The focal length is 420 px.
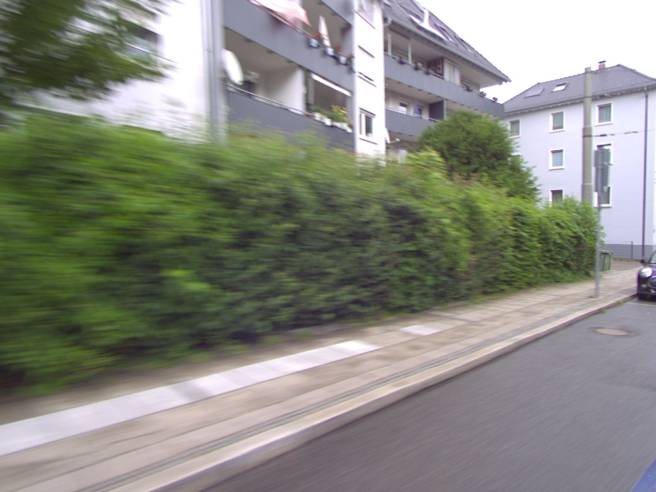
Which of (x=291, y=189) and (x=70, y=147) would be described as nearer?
(x=70, y=147)

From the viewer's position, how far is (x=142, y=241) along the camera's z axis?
14.1ft

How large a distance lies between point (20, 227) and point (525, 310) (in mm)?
8193

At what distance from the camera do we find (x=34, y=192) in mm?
3923

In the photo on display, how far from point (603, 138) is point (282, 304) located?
1448 inches

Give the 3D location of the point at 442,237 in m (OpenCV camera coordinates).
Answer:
(2.21, -0.16, 8.04)

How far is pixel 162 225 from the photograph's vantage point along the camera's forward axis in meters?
4.32

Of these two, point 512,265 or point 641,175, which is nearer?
point 512,265

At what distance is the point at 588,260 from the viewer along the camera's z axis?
54.2ft

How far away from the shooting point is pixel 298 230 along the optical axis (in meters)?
5.78

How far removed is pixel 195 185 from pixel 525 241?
32.6ft

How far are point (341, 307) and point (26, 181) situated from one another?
15.3 ft

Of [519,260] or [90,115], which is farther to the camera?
[519,260]

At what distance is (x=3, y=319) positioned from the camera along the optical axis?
337 centimetres

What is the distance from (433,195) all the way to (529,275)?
6.74 meters

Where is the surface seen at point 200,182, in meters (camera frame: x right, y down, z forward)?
(-1.43, -0.69, 4.76)

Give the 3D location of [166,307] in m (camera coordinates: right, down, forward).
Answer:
(-1.77, 0.64, 4.63)

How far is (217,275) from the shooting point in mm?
4896

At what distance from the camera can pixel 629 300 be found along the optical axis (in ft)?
35.6

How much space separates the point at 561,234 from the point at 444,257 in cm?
723

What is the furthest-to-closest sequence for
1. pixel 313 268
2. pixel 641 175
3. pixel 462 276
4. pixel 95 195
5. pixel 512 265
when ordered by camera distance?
pixel 641 175
pixel 512 265
pixel 462 276
pixel 313 268
pixel 95 195

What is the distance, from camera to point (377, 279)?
7.29 m

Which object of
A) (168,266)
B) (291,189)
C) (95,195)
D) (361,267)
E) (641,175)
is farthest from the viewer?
(641,175)
